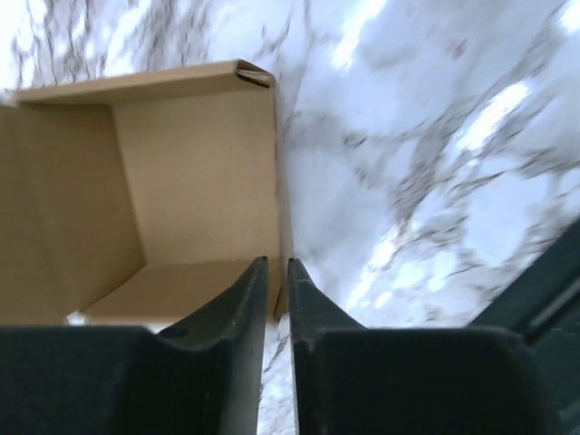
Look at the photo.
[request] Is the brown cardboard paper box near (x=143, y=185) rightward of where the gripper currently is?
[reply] no
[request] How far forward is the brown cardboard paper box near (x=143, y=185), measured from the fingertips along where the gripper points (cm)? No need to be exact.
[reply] 7 cm
